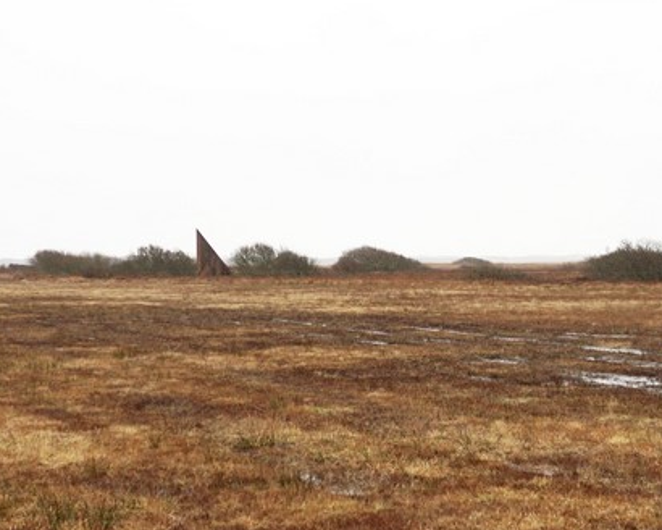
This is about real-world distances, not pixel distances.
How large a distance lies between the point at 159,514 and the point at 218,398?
27.0ft

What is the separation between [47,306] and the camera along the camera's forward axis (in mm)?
51228

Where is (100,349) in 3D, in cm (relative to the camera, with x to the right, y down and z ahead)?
(-691, 261, 2807)

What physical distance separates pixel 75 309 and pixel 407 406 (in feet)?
113

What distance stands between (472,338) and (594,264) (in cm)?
4459

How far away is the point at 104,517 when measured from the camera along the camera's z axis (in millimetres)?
10335

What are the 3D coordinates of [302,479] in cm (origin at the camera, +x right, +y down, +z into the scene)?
(-35, 289, 1204)

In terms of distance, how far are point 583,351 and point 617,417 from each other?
10.8 m

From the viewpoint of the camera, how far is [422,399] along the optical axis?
1792cm

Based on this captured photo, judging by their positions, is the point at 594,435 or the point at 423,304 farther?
the point at 423,304

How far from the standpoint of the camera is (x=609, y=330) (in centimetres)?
3208

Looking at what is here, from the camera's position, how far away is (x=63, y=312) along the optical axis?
4579 centimetres

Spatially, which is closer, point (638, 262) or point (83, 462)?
point (83, 462)

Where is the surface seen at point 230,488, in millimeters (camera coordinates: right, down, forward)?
(-1259, 2890, 11627)

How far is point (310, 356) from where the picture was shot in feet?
84.2

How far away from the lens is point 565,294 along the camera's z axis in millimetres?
55151

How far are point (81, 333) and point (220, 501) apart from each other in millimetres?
23905

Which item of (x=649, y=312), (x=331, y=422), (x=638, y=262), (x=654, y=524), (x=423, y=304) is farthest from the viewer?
(x=638, y=262)

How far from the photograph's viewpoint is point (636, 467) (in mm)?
11852

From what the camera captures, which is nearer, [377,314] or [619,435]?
[619,435]

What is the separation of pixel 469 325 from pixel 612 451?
22235 mm

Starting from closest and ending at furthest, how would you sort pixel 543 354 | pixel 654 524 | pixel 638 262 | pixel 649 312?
pixel 654 524 < pixel 543 354 < pixel 649 312 < pixel 638 262

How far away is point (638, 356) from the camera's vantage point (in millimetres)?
24327
